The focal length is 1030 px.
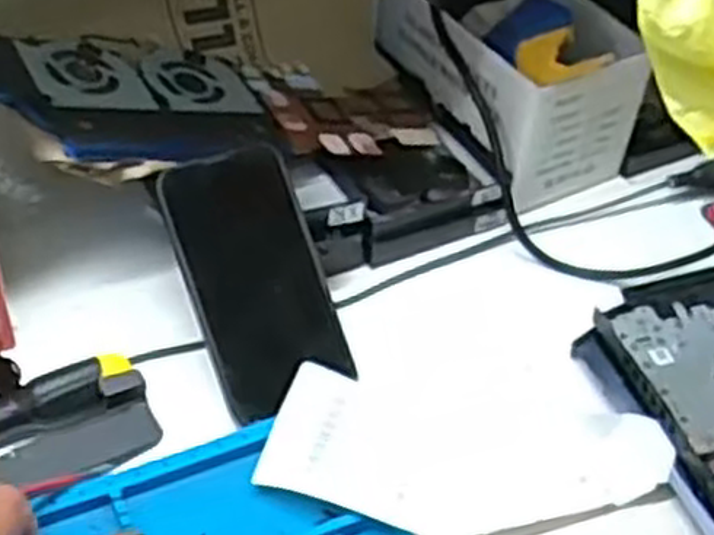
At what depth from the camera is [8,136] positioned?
0.628 m

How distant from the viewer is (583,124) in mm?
684

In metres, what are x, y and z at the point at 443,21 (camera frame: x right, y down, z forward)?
(0.053, -0.156, 0.690)

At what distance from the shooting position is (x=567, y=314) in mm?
624

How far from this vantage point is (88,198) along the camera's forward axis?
648mm

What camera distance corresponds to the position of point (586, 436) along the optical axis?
1.855 ft

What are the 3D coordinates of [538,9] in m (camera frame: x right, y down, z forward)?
(0.116, -0.168, 0.718)

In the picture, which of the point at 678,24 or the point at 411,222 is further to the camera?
the point at 411,222

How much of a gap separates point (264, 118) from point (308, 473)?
23.0cm

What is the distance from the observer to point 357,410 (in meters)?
0.557

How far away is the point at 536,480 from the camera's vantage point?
547 mm

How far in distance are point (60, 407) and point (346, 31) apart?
328 millimetres

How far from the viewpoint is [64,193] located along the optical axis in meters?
0.645

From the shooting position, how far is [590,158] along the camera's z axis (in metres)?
0.713

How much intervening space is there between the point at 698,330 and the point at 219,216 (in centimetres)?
27.3

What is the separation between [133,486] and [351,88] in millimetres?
330

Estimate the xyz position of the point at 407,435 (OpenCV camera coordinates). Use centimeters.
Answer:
(2.6, 9.1, 55.9)

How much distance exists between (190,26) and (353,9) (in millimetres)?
112

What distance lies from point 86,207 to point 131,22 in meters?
0.117
